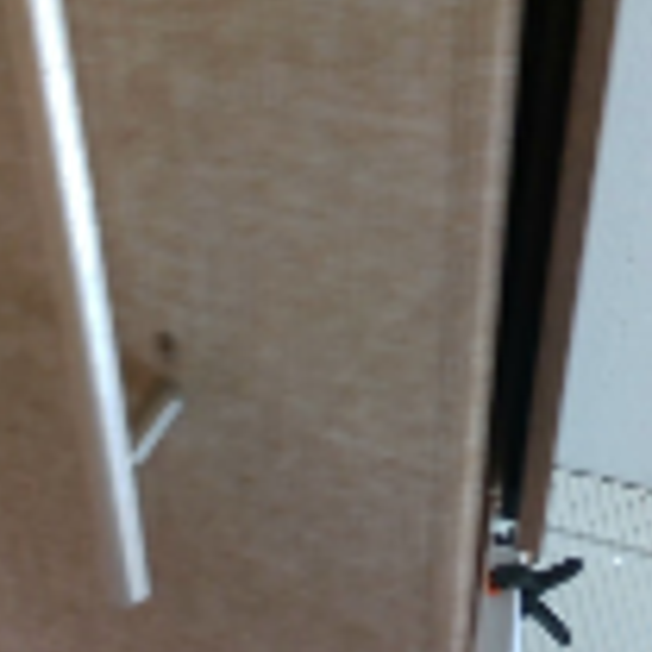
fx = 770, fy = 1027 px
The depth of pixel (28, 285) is 25 cm.
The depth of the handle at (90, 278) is 20 cm.
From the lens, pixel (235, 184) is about 21 cm away.
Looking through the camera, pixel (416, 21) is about 18 cm away.
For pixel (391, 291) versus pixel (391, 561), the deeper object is pixel (391, 561).
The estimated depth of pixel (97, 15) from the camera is 20 cm.
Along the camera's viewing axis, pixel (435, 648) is 25 cm out.
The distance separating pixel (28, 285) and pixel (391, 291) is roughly 12 cm.
